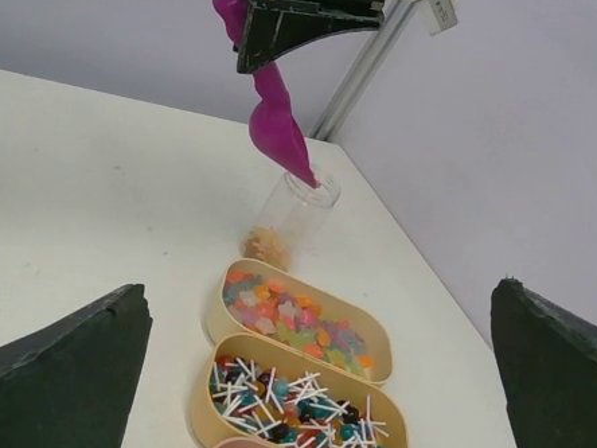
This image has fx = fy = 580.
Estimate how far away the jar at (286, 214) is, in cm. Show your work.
Real size ~ 6.0 cm
Edges: (266, 201), (313, 232)
Apparent size = sqrt((313 - 266)**2 + (232 - 201)**2) = 56 px
Depth = focal length * real size / apparent size = 580 * 6.0 / 56 = 62.1 cm
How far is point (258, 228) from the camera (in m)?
0.64
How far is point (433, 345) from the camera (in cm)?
72.1
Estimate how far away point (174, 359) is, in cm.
49.6
